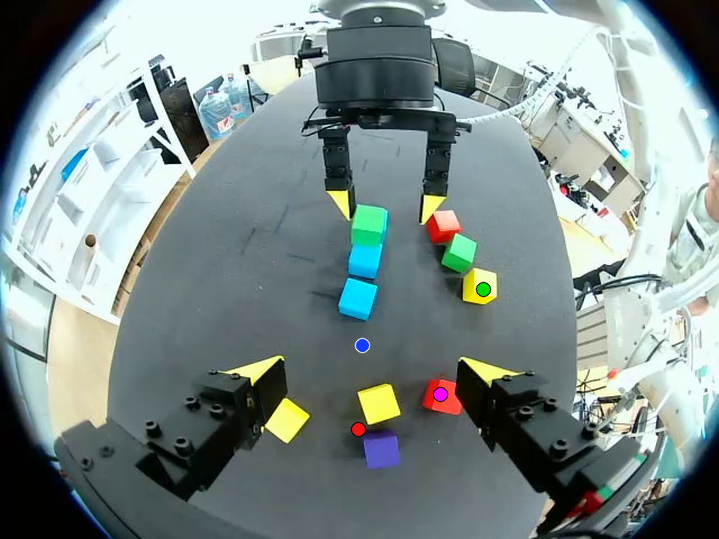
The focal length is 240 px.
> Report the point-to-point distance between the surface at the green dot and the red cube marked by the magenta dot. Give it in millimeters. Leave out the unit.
121
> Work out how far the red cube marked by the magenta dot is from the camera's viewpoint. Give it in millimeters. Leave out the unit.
191
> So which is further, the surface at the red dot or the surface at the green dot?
surface at the green dot
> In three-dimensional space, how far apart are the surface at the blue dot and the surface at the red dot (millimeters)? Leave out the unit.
89
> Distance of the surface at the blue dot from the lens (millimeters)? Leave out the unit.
234
